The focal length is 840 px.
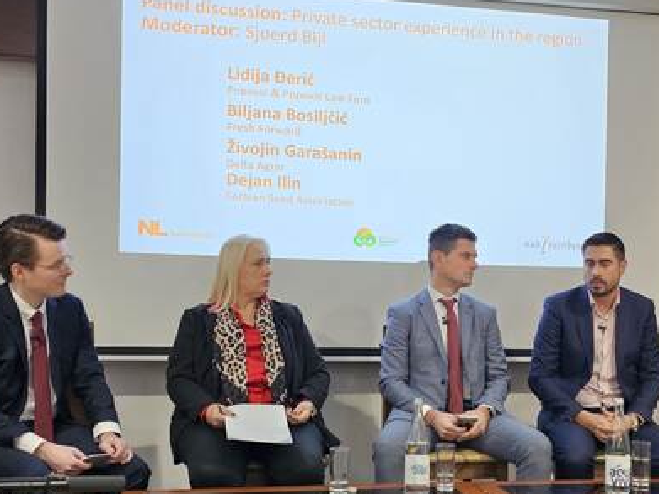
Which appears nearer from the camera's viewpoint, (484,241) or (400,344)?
(400,344)

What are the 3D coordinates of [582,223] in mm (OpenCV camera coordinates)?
(1174, -111, 3792)

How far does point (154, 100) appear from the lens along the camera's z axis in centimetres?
362

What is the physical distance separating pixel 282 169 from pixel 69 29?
39.1 inches

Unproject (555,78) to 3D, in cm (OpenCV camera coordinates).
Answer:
(104, -77, 381)

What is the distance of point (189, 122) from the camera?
3625 mm

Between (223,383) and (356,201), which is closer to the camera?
(223,383)

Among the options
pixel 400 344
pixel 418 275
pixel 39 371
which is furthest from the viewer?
pixel 418 275

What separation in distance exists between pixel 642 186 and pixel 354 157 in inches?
53.7

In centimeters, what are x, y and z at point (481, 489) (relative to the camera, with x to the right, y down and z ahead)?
(43, 69, 230)

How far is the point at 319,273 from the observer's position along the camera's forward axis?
144 inches

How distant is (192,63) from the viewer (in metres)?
3.64

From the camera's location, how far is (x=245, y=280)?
9.66 ft

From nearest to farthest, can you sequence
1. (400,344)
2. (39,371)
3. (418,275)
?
1. (39,371)
2. (400,344)
3. (418,275)

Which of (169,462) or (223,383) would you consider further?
(169,462)

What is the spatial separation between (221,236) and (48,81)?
0.90 m

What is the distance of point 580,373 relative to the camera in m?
3.10

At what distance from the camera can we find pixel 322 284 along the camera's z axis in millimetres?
3668

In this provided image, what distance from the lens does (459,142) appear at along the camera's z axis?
3.75 metres

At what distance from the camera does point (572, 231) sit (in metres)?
3.79

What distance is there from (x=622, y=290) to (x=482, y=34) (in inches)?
53.6

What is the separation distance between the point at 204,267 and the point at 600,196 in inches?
71.7

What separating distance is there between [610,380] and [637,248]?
0.93 m
